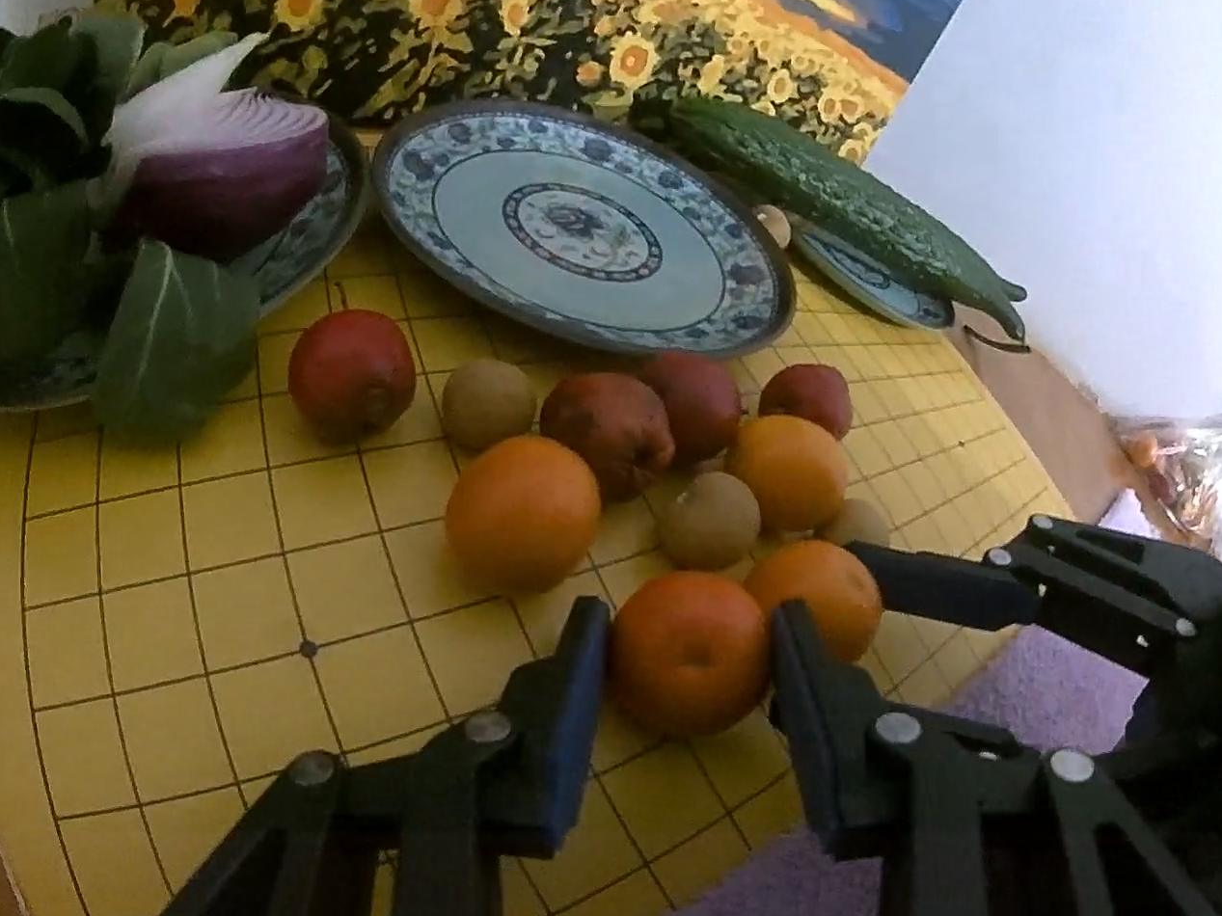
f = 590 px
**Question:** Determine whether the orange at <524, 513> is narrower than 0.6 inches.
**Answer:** no

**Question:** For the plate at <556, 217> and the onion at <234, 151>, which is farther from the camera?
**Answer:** the plate

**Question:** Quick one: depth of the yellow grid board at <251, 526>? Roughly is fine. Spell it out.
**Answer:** four inches

